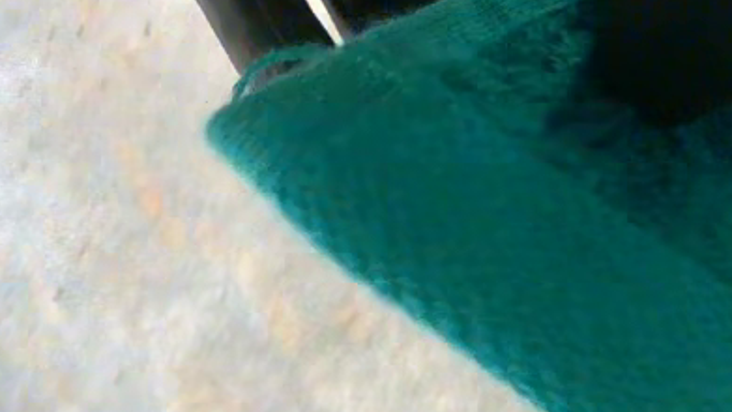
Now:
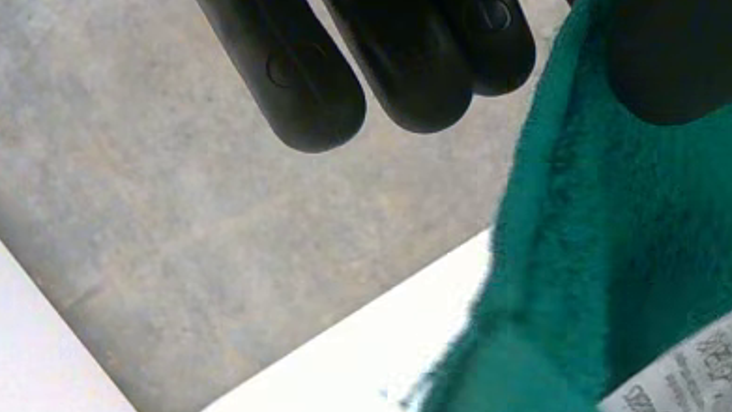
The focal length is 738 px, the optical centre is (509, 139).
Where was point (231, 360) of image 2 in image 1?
out of view
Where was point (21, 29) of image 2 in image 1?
out of view
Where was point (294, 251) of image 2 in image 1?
out of view
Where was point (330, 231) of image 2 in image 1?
out of view
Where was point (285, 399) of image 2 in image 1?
out of view
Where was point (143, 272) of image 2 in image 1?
out of view
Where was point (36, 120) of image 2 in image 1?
out of view
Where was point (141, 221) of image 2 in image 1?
out of view
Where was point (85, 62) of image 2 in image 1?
out of view
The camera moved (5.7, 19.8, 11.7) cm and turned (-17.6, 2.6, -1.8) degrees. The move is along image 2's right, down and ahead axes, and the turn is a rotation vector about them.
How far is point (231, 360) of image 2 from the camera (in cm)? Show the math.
Match in image 1: out of view, so can't triangulate
Depth by eye ~ 63.5 cm
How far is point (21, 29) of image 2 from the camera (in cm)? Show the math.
Match in image 1: out of view, so can't triangulate
Depth by eye ~ 57.4 cm
